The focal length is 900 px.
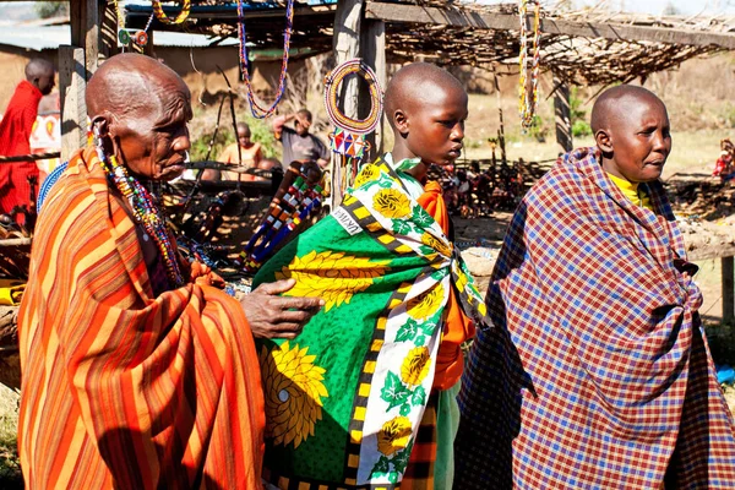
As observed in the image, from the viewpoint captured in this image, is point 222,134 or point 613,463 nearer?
point 613,463

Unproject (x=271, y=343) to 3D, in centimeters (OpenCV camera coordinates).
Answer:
(-33, 34, 306)

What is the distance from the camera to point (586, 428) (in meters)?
3.87

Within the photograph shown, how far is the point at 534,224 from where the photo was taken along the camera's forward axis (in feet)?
12.7

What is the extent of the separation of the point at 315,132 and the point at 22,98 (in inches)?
410

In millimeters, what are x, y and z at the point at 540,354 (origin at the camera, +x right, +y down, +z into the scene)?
(749, 474, 3887)

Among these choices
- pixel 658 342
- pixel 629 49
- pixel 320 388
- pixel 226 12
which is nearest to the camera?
pixel 320 388

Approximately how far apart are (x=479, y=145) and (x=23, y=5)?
1774 inches

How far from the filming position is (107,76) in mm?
2557

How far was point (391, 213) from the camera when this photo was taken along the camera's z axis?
10.2 feet

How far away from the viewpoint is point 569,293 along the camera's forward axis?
378 centimetres

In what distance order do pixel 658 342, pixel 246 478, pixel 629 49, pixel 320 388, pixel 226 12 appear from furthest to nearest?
pixel 629 49, pixel 226 12, pixel 658 342, pixel 320 388, pixel 246 478

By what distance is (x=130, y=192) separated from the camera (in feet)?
8.48

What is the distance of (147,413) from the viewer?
2.38 metres

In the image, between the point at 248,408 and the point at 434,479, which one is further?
the point at 434,479

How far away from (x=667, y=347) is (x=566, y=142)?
10.8 m

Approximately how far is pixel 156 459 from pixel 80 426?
22 centimetres

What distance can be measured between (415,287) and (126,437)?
1190 mm

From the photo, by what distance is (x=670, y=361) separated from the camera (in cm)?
371

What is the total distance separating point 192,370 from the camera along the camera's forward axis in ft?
8.23

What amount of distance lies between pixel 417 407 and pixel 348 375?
0.27 meters

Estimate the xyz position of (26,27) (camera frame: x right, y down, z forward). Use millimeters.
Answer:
(-7391, -4710, 19484)
